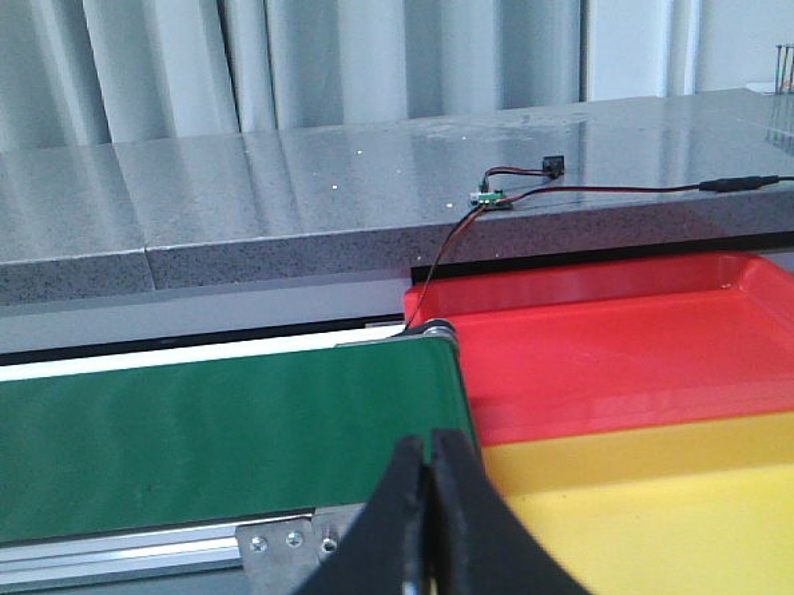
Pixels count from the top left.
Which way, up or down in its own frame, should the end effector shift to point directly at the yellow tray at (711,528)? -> down
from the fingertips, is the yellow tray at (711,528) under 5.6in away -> no
